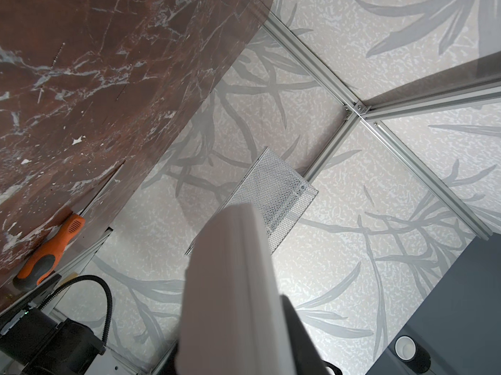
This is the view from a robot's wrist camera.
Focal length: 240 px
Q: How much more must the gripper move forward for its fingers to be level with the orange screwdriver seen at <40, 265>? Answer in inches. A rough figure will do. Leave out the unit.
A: 7
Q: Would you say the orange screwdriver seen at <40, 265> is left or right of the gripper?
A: left
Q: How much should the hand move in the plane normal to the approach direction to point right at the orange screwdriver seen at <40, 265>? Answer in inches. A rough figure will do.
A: left: 10, down: 6
